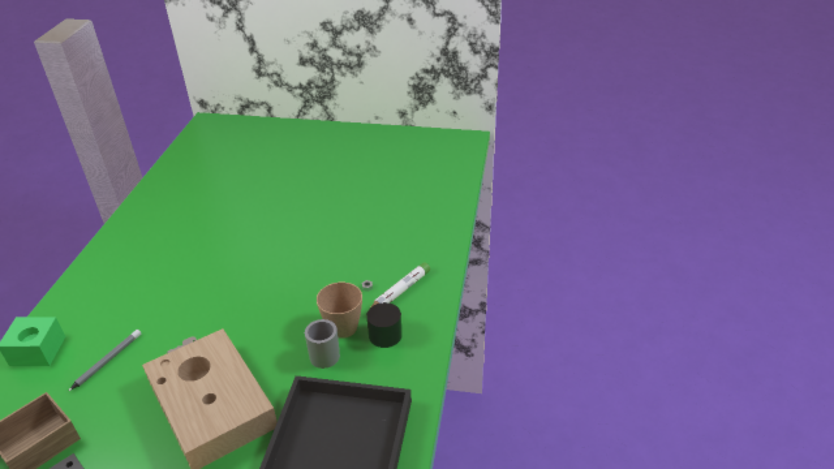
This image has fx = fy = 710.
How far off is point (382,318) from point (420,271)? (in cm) 14.5 cm
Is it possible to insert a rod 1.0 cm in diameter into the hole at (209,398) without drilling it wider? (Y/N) Y
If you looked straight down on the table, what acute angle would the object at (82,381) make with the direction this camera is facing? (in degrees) 32°
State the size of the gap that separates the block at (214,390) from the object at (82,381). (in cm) 8.1 cm
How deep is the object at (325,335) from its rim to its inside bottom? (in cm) 4.5 cm
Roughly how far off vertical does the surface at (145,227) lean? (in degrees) 90°
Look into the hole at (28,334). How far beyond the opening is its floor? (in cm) 1.4 cm
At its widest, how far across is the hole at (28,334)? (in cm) 2.9 cm
